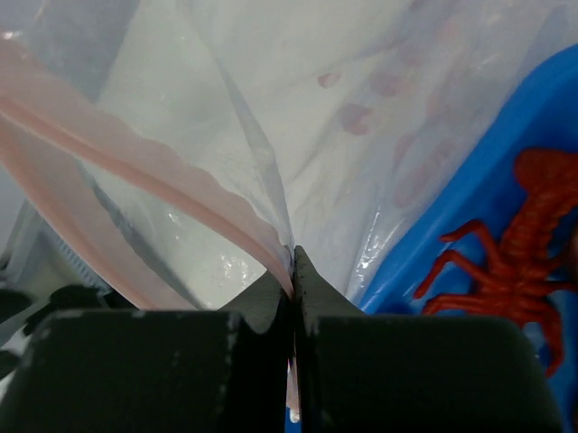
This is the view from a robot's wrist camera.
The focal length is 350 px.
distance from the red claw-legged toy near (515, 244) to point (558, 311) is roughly 82mm
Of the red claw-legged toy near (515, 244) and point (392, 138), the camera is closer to the red claw-legged toy near (515, 244).
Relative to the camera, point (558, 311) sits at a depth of 290mm.
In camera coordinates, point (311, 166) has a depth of 358mm.
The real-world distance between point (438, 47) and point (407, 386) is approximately 340mm.
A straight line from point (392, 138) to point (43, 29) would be 467mm long.
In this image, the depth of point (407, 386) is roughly 28mm.
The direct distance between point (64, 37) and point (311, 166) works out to 386mm.
